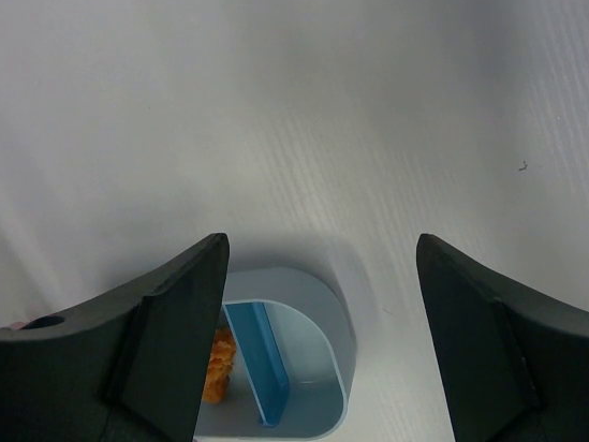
Input: Is the food at pixel (222, 353) to the gripper's left or to its right?
Output: Left.
Input: How much reach is still needed along the approach axis to get level with the food at pixel (222, 353)? Write numbers in words.
Output: Twelve millimetres.
